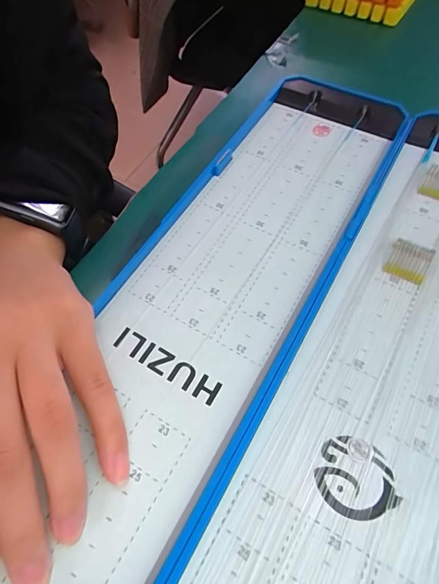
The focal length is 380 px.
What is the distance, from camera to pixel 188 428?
0.157 m

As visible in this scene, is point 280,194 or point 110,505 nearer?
point 110,505

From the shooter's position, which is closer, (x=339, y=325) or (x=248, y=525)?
(x=248, y=525)

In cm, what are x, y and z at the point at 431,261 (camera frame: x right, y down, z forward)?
(10.3, -1.5, 20.0)

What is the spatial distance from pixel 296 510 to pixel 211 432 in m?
0.041

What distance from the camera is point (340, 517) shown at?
0.145m

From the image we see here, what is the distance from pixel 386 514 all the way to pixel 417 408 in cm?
4.4

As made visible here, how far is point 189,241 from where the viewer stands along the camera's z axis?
205 millimetres

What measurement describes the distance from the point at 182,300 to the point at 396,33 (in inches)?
12.59

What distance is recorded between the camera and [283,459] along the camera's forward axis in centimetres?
15.4

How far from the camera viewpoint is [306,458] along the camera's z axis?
0.507 feet

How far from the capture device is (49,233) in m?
0.207

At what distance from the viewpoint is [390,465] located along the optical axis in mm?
154

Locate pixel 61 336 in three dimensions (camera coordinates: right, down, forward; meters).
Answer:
(-0.063, 0.018, 0.146)

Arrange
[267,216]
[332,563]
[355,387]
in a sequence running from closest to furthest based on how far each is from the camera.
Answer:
[332,563], [355,387], [267,216]

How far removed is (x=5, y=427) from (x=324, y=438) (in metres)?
0.119

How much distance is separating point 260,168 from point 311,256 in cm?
6.8

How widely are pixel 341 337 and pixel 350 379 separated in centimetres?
1.9

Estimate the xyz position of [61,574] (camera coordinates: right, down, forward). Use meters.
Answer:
(-0.056, 0.100, 0.130)

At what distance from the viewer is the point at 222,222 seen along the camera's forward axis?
213mm

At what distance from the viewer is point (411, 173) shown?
0.762ft

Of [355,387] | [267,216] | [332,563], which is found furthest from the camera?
[267,216]
